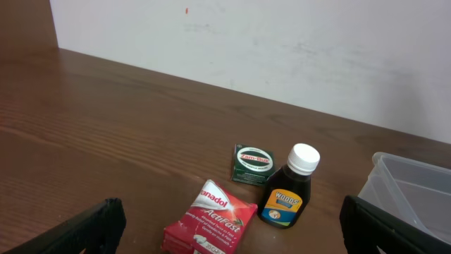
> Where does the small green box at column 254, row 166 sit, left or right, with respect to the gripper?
Going by the photo, right.
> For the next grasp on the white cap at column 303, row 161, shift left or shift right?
My answer: right.
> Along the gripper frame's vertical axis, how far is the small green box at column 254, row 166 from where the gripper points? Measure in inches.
It's 5.0 in down in the gripper's frame.
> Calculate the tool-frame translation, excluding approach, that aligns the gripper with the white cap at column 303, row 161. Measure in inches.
Move 3.0 in right and 2.4 in down.
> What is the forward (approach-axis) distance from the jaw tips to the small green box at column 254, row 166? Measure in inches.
Estimated 8.1 in.
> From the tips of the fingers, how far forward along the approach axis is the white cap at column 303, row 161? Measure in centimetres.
That'd be 12.1 cm.
